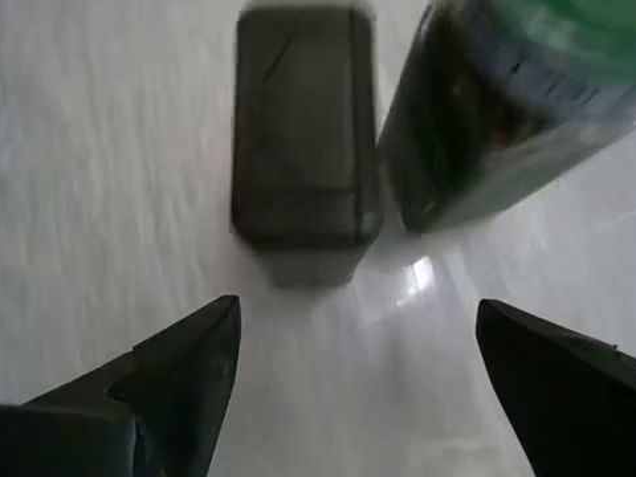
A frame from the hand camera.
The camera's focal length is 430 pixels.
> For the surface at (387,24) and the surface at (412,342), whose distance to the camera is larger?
The surface at (387,24).
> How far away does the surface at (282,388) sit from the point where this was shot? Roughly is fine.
Roughly 16 cm.
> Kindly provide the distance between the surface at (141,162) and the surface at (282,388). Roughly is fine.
Roughly 11 cm.
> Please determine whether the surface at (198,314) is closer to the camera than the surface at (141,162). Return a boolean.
True
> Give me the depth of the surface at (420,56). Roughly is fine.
Roughly 11 cm.
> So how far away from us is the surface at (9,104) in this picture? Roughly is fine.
Roughly 18 cm.
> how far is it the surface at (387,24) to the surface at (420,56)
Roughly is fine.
Roughly 9 cm.
